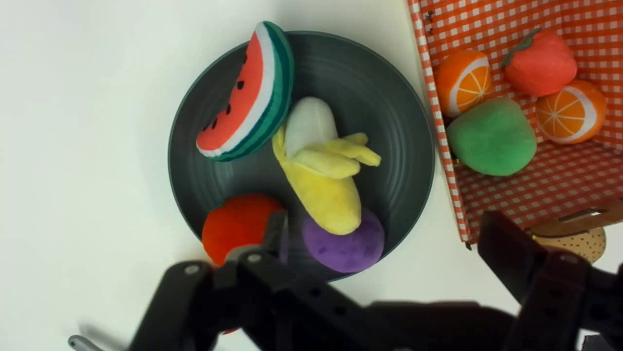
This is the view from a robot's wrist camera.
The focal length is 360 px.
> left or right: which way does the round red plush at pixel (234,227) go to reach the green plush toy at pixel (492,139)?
Right.
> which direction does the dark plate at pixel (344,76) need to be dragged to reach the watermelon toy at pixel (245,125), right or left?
Left.
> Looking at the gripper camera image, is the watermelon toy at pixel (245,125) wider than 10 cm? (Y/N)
N.
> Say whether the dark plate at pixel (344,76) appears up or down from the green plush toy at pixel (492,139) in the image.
Up.
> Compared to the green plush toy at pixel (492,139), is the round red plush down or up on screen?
Down.
